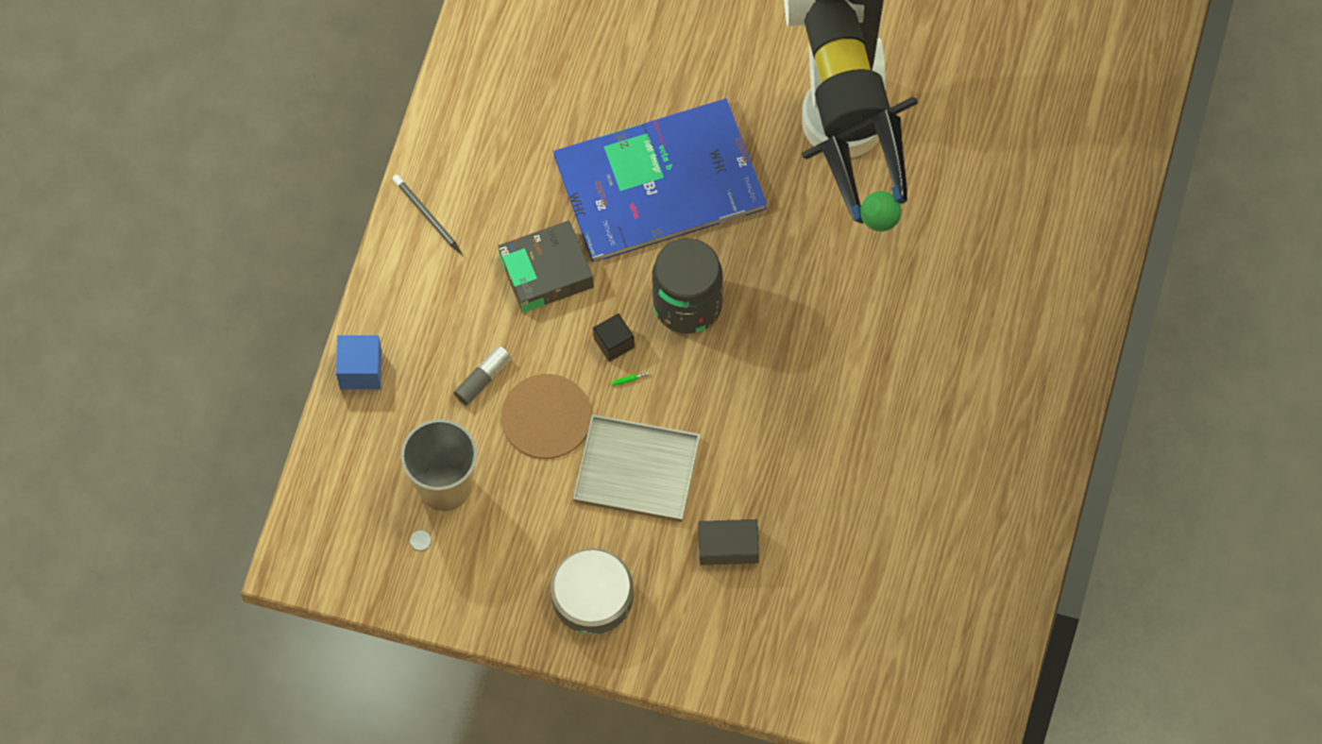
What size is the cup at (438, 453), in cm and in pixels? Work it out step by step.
True span ≈ 9.2 cm
Edge pixels: (429, 506), (445, 419)
Apparent span = √((445 - 429)² + (506 - 419)²) = 88 px
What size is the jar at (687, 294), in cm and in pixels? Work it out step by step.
True span ≈ 10.5 cm
Edge pixels: (687, 238), (687, 332)
Apparent span = 332 - 238 = 94 px
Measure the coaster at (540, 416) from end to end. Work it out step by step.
True span ≈ 9.4 cm
Edge pixels: (501, 416), (590, 416)
Apparent span = 590 - 501 = 89 px
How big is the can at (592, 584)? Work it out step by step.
True span ≈ 8.9 cm
Edge pixels: (592, 549), (592, 634)
Apparent span = 634 - 549 = 85 px
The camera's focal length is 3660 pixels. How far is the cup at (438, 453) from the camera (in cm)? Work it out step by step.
Depth = focal length × true span / apparent span = 3660 × 9.2 / 88 = 382.6 cm
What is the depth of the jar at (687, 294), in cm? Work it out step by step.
Depth = focal length × true span / apparent span = 3660 × 10.5 / 94 = 408.8 cm
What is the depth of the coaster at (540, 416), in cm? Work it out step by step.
Depth = focal length × true span / apparent span = 3660 × 9.4 / 89 = 386.6 cm
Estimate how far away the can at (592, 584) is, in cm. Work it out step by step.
Depth = focal length × true span / apparent span = 3660 × 8.9 / 85 = 383.2 cm
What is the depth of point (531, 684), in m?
4.393
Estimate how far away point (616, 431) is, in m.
3.858
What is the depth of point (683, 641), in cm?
376.9
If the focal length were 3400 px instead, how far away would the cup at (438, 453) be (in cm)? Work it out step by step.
Depth = focal length × true span / apparent span = 3400 × 9.2 / 88 = 355.5 cm
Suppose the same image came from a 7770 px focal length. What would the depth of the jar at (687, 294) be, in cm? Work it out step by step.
Depth = focal length × true span / apparent span = 7770 × 10.5 / 94 = 867.9 cm
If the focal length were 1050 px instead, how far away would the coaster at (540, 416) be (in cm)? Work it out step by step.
Depth = focal length × true span / apparent span = 1050 × 9.4 / 89 = 110.9 cm
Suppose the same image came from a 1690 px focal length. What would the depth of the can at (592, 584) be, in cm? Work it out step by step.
Depth = focal length × true span / apparent span = 1690 × 8.9 / 85 = 177.0 cm
